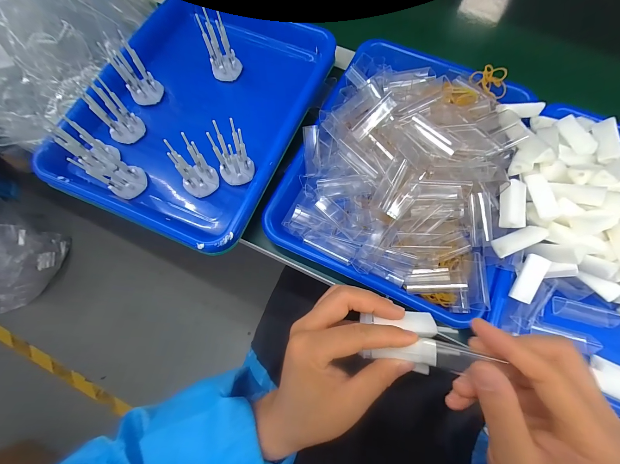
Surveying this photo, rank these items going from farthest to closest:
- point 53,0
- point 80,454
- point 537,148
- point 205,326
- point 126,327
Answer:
point 205,326 > point 126,327 > point 53,0 > point 537,148 > point 80,454

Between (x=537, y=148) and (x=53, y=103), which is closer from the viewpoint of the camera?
(x=537, y=148)

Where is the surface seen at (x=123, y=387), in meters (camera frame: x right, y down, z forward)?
(-0.648, 0.543, 0.933)

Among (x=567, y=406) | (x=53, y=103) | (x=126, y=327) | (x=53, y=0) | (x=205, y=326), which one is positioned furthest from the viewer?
(x=205, y=326)

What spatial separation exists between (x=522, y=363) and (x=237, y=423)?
0.644 ft

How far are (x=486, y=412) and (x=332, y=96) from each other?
35.1 centimetres

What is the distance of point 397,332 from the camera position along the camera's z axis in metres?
0.192

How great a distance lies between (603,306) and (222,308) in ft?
3.731

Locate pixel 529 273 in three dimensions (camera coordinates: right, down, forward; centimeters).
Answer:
(20.7, 3.9, 25.3)

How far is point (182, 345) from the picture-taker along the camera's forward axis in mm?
1048

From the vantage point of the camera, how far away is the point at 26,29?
0.975 ft

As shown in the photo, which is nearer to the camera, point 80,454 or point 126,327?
point 80,454

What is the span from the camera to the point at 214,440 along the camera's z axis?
198 millimetres

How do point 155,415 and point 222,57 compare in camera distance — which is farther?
point 222,57

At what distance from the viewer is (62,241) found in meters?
1.054

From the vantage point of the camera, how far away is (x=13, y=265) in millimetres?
893

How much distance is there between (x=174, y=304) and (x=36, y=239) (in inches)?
22.12

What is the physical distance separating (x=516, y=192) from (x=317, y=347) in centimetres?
23.7

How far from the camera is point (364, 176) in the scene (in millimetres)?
305

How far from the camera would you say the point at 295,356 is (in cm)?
18.1

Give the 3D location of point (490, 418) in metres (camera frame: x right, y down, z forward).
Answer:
(0.110, 0.113, 0.163)

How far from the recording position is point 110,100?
29.5cm

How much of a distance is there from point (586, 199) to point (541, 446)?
0.223 m
